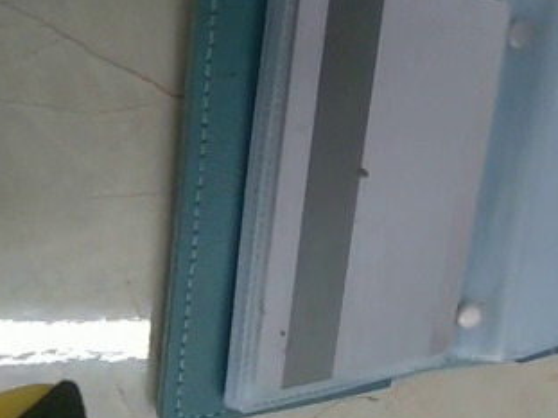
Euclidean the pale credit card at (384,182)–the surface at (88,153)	59mm.
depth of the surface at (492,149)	162mm.
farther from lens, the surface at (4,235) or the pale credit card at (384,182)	The pale credit card at (384,182).
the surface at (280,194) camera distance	137mm.
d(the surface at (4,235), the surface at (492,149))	105mm.
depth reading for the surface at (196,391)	148mm.
